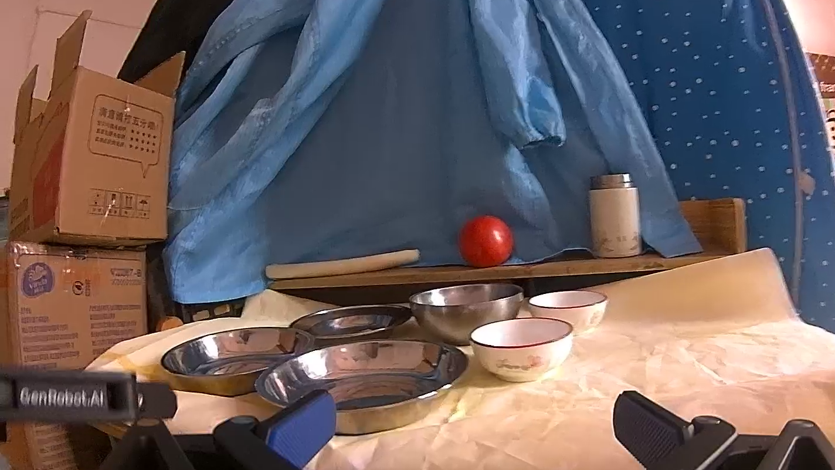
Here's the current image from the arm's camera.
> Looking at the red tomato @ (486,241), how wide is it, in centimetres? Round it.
7 cm
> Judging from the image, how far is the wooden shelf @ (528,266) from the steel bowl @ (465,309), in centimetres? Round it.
15 cm
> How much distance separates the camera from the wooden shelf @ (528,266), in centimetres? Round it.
56 cm
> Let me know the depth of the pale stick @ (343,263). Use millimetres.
623 mm
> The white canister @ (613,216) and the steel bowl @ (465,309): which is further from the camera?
the white canister
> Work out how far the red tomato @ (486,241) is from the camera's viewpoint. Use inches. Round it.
22 in
